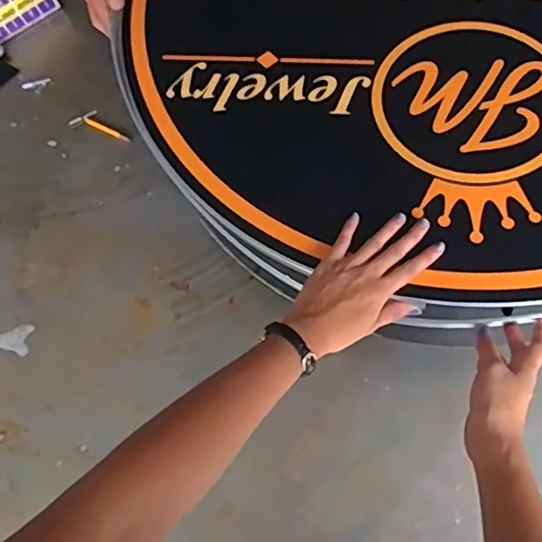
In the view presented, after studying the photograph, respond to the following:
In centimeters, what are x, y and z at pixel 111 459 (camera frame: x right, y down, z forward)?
(-10.2, 12.5, 40.8)

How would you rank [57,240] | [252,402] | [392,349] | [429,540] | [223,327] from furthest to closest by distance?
[57,240]
[223,327]
[392,349]
[429,540]
[252,402]

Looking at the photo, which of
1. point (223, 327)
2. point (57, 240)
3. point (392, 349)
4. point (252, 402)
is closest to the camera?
point (252, 402)

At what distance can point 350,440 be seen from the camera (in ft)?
2.253

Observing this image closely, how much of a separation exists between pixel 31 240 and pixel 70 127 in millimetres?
189

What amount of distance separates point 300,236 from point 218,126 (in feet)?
0.601

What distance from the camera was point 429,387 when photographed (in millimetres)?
685

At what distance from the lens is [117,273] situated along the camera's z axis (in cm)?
83.3

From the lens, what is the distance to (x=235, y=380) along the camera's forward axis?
0.475 m

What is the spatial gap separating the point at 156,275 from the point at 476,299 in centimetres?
43.7

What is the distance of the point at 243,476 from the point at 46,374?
29.2cm

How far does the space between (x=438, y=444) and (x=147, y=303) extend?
414 millimetres

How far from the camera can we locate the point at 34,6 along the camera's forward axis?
40.13 inches

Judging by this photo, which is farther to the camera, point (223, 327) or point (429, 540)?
point (223, 327)

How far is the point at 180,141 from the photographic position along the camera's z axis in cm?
69.6

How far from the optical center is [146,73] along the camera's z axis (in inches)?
29.45

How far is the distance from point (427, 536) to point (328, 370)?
21.6 cm

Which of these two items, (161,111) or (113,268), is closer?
(161,111)

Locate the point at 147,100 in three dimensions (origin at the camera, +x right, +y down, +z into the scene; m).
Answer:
(-0.145, -0.207, 0.732)

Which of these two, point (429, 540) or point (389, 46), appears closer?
point (429, 540)

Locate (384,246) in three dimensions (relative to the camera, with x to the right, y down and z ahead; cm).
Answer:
(12.0, -2.6, 59.5)

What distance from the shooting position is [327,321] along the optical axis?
0.558 metres

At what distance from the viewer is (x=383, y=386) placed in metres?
0.702
